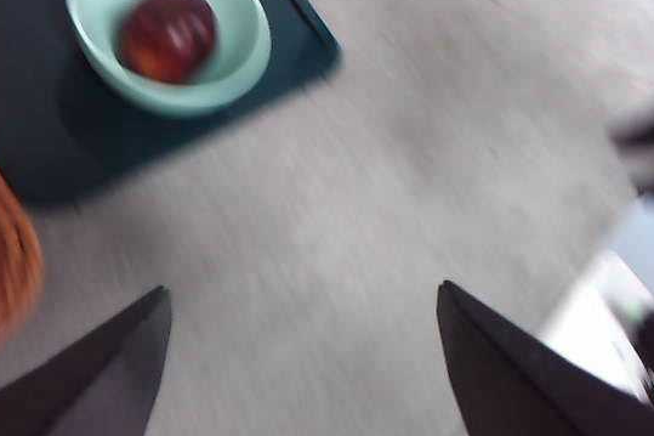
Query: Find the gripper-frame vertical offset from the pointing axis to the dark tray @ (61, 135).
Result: 2.9 centimetres down.
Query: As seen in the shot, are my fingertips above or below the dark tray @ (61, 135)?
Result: Below.
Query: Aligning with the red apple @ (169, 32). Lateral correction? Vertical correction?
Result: 8.5 centimetres to the left, 3.0 centimetres up.
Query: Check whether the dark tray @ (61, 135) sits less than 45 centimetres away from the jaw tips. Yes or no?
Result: Yes.
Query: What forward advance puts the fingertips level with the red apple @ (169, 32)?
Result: ~24.1 centimetres.
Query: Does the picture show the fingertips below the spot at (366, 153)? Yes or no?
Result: Yes.
